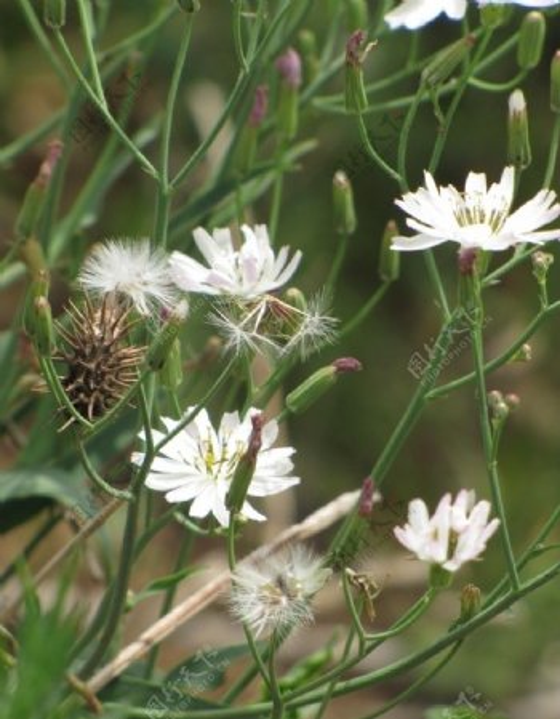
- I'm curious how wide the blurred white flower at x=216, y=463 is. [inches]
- ~1 in.
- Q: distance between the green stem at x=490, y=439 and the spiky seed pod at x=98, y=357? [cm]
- ~6 cm.
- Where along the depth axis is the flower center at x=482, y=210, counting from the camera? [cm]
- ~38 cm.
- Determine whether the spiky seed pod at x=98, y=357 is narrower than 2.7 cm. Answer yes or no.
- Yes.
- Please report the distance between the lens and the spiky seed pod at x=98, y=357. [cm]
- ~36 cm.
